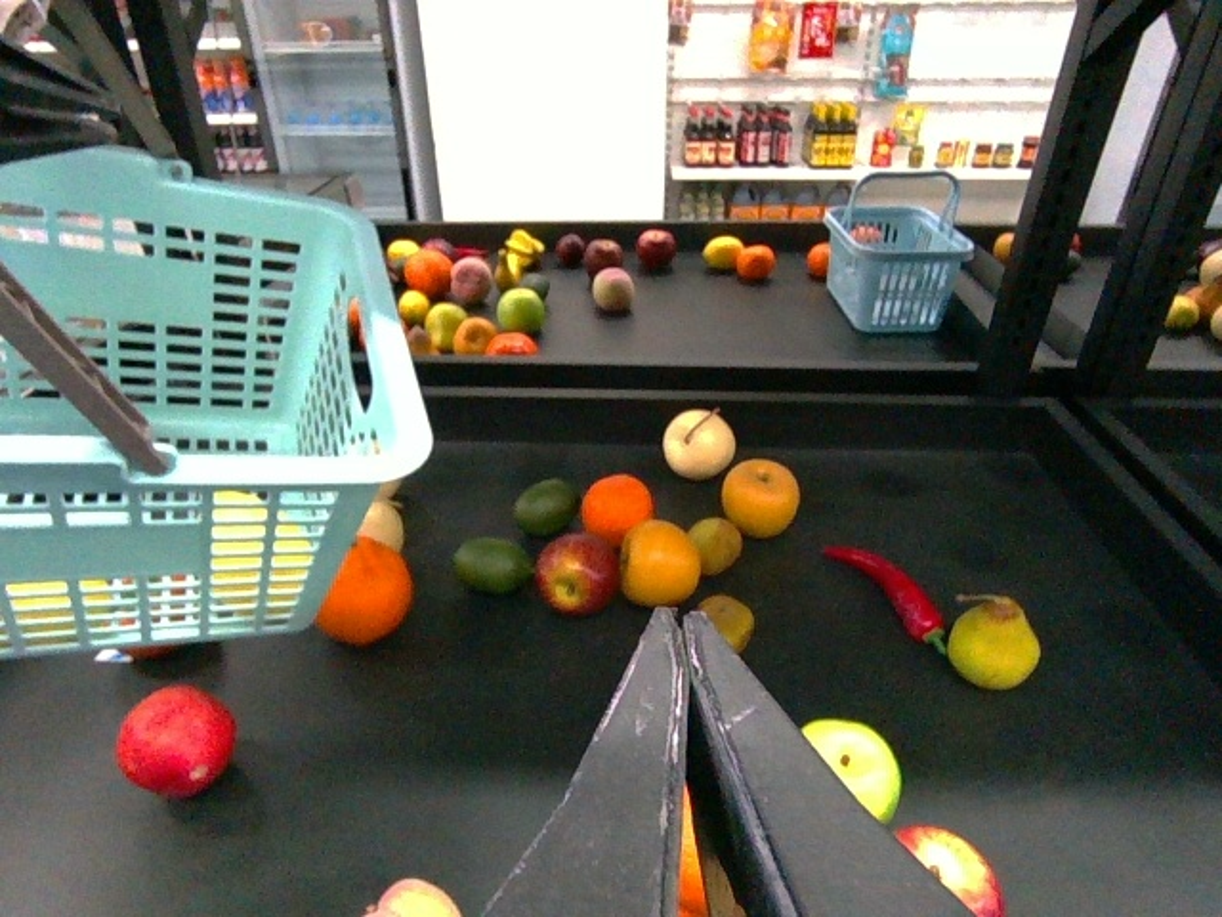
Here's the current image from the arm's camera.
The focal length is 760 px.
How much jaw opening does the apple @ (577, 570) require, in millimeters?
Roughly 80 millimeters.
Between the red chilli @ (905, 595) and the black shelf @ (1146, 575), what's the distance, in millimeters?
Roughly 267 millimeters.
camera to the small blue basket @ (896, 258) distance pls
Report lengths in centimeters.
Roughly 135 centimeters.
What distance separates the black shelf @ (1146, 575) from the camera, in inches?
Roughly 31 inches.
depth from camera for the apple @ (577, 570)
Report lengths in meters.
Roughly 0.72 meters.
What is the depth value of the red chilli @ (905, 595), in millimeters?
Roughly 740 millimeters.
